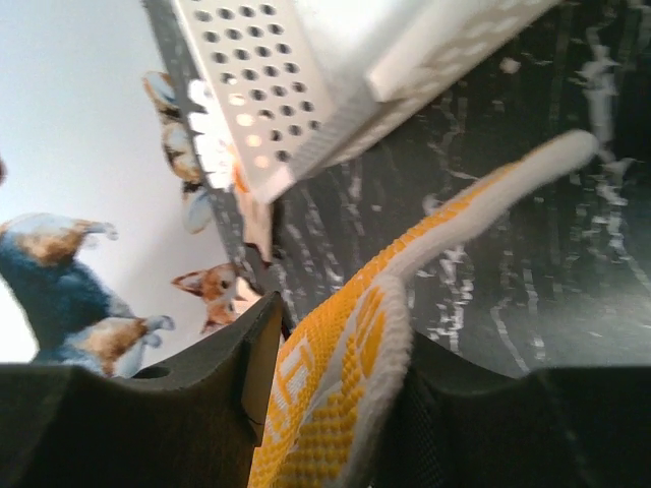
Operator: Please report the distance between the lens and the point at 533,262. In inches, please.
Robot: 7.7 inches
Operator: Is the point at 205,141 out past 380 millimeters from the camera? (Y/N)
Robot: Y
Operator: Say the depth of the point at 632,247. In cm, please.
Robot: 15.7 centimeters
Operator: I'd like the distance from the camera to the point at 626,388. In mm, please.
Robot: 32 millimeters
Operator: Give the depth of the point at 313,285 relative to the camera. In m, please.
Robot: 0.438 meters
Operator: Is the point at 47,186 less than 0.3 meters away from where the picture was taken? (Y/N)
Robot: N
